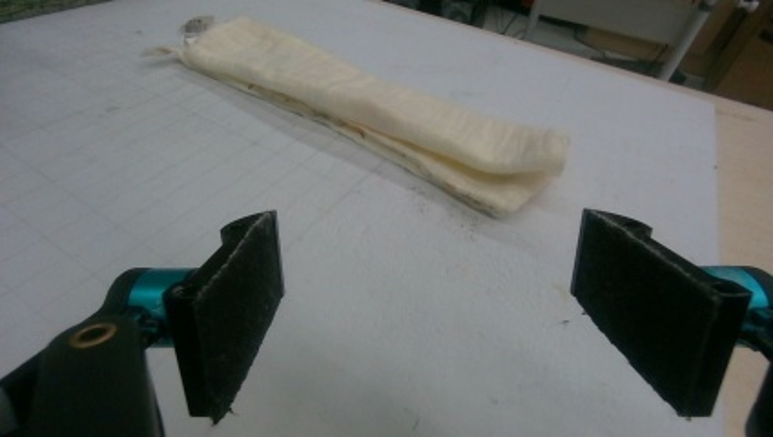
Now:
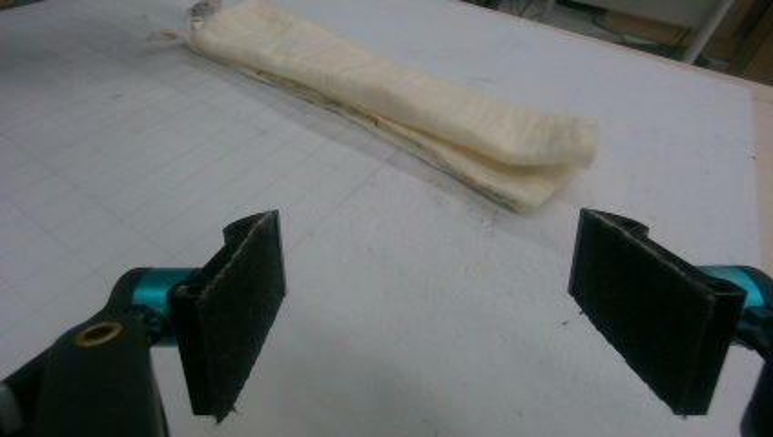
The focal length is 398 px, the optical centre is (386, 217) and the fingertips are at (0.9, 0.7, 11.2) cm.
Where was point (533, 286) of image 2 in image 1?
[509, 286]
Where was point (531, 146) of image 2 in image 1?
[507, 156]
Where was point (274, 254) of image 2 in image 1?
[272, 254]
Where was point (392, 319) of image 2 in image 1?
[377, 317]
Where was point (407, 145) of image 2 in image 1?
[392, 155]
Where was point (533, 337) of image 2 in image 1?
[508, 334]
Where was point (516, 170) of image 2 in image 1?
[494, 178]
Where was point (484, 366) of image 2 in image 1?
[463, 361]
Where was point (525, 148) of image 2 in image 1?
[502, 157]
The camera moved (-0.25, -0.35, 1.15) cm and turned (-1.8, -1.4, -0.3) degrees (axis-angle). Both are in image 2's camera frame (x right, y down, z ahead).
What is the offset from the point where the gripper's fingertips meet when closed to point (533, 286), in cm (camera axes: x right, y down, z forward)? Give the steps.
In image 1: (509, 286)
Lens distortion: small
Without the rotation = (509, 286) rotated by (1.8, 1.4, 0.3) degrees = (519, 274)
Disparity in x = 519 - 533 = -14 px
Pixels from centre = 519 - 386 = 133 px
Depth = (focal length * move right - pixels from centre * move ahead) / disparity = (398 * (-0.25) - 133 * 1.15) / (-14) = (-99.5 - 152.95) / (-14) = -252.45 / (-14) = 18.0 cm
Right of the camera = (x - centre x) * depth / focal length = (533 - 386) * 18.0 / 398 = 6.6 cm
Down from the camera = (y - centre y) * depth / focal length = (286 - 217) * 18.0 / 398 = 3.1 cm
Offset = (right, down, depth) - fingertips = (6.6, 3.1, 18.0) - (0.9, 0.7, 11.2) = (5.7, 2.4, 6.8) cm
Between the fingers? no
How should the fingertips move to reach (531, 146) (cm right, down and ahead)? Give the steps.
In image 1: (507, 156)
Lens distortion: small
Without the rotation = (507, 156) rotated by (1.8, 1.4, 0.3) degrees = (519, 143)
Disparity in x = 519 - 531 = -12 px
Pixels from centre = 519 - 386 = 133 px
Depth = (focal length * move right - pixels from centre * move ahead) / disparity = (398 * (-0.25) - 133 * 1.15) / (-12) = (-99.5 - 152.95) / (-12) = -252.45 / (-12) = 21.0 cm
Right of the camera = (x - centre x) * depth / focal length = (531 - 386) * 21.0 / 398 = 7.7 cm
Down from the camera = (y - centre y) * depth / focal length = (146 - 217) * 21.0 / 398 = -3.7 cm
Offset = (right, down, depth) - fingertips = (7.7, -3.7, 21.0) - (0.9, 0.7, 11.2) = (6.8, -4.4, 9.8) cm
Between the fingers? no
